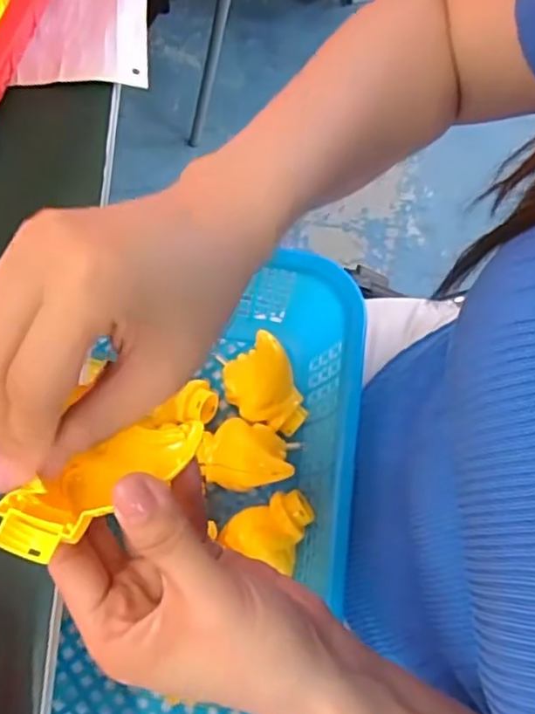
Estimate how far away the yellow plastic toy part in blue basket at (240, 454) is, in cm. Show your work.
Opposite edges: (199, 465), (293, 465)
Real size ≈ 6.2 cm
Size in the image = 293 − 199 = 94 px
Focal length ≈ 650 px
Distance from the camera = focal length × real size ÷ size in the image = 650 × 6.2 ÷ 94 = 42.9 cm
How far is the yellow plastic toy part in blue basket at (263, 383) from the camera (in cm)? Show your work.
Opposite edges: (226, 361), (294, 433)
Real size ≈ 6.7 cm
Size in the image = √((294 − 226)² + (433 − 361)²) = 99 px
Distance from the camera = focal length × real size ÷ size in the image = 650 × 6.7 ÷ 99 = 44.0 cm
